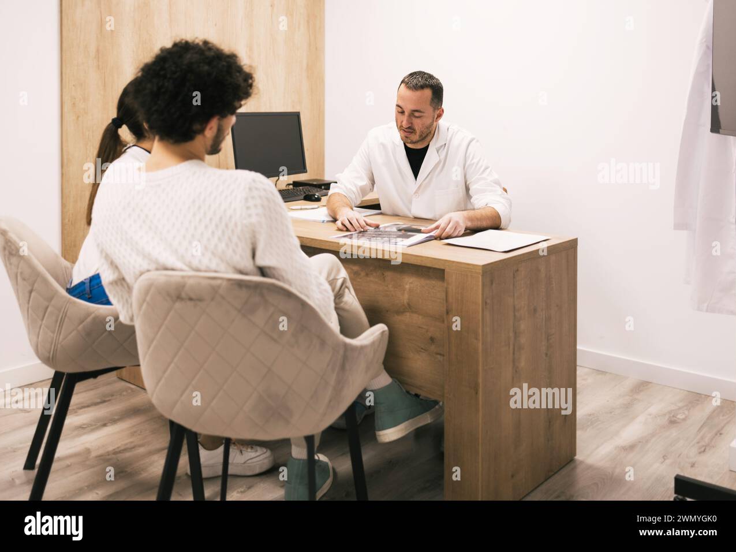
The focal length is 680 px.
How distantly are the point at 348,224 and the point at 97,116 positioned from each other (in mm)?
1499

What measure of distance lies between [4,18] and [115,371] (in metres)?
1.57

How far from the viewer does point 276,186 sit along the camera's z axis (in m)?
3.80

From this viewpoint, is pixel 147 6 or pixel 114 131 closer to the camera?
pixel 114 131

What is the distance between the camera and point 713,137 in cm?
201

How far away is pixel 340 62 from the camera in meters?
4.18

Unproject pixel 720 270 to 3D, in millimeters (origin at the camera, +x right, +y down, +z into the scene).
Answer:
(1073, -17, 2054)

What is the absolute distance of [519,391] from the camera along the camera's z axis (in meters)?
2.03

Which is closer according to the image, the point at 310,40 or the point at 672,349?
the point at 672,349

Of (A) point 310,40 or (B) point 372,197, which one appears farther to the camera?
(A) point 310,40

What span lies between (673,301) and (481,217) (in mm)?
1237

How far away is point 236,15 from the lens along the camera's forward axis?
12.1ft

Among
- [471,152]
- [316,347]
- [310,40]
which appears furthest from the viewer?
[310,40]

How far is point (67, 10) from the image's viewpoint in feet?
9.61

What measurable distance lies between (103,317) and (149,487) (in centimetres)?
65

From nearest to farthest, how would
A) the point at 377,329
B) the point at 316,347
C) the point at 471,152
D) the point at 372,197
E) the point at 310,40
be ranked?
the point at 316,347 → the point at 377,329 → the point at 471,152 → the point at 372,197 → the point at 310,40

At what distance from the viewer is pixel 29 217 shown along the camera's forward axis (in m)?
2.94

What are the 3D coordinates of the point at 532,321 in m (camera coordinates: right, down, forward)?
(0.50, 0.14, 2.05)

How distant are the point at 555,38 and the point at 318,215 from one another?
1.52 m

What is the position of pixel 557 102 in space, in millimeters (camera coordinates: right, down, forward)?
(918, -841, 3272)

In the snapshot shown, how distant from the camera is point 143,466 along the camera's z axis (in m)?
2.26

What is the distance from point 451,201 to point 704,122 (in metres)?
1.03

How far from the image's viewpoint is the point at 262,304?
4.13ft
